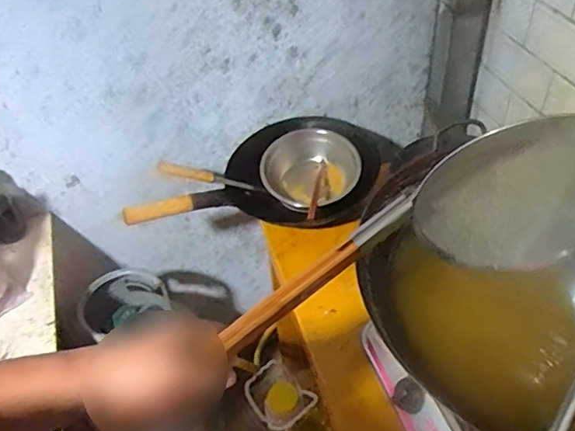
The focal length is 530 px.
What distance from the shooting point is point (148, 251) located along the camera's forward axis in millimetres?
1466

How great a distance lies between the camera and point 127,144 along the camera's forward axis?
1.210 metres

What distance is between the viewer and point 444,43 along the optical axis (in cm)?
123.6

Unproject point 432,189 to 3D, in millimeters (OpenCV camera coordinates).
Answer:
(182, -33, 652)

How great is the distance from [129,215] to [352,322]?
46.4cm

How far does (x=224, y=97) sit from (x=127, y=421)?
828 mm

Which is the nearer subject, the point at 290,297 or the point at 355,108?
the point at 290,297

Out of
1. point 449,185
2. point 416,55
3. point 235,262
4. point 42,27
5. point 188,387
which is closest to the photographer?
point 188,387

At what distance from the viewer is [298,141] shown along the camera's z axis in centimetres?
123.9

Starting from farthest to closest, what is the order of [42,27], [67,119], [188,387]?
1. [67,119]
2. [42,27]
3. [188,387]

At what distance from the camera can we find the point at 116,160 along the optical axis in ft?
4.028

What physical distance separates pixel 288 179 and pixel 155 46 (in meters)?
0.410

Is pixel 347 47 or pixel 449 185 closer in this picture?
pixel 449 185

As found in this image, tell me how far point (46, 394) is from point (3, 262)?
81.9cm

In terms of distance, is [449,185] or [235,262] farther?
[235,262]

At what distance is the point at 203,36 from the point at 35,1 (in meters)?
0.304

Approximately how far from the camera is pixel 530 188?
0.706 meters

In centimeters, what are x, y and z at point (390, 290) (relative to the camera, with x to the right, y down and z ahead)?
(15.3, 10.9, 78.3)

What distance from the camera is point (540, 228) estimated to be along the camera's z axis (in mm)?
717

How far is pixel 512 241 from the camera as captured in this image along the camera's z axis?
730mm

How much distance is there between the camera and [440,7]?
1163mm

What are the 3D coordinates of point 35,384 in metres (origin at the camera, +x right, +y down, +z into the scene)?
(-0.201, 0.134, 0.455)

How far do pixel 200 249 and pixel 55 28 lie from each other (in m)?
0.715
